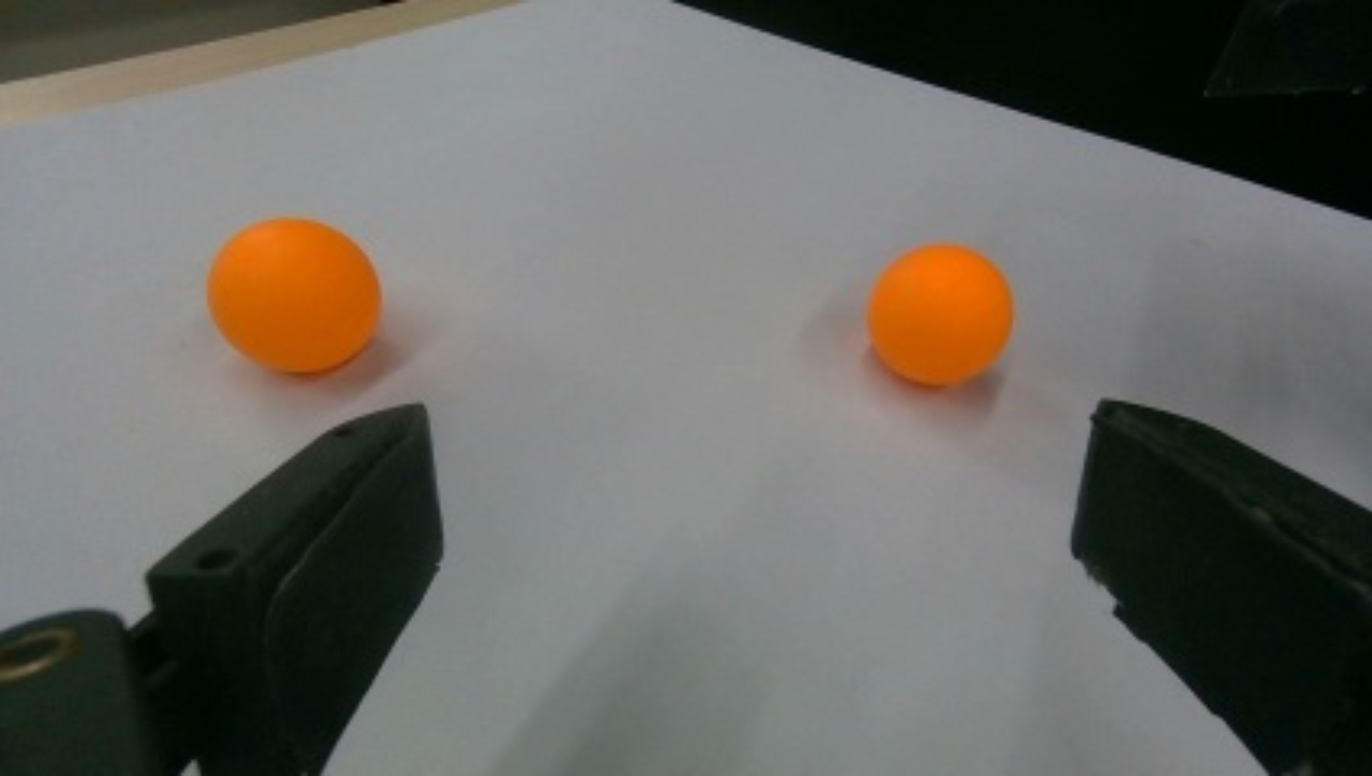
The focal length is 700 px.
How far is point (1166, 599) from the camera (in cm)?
7.0
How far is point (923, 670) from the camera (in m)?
0.148
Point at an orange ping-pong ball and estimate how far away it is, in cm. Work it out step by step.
Location: (292, 276)
Edges: (294, 218), (294, 370)
Apparent size = 370 - 218 = 152 px
True size ~ 3.8 cm
Distance = focal length * true size / apparent size = 700 * 3.8 / 152 = 17.5 cm
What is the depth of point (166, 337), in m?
0.195
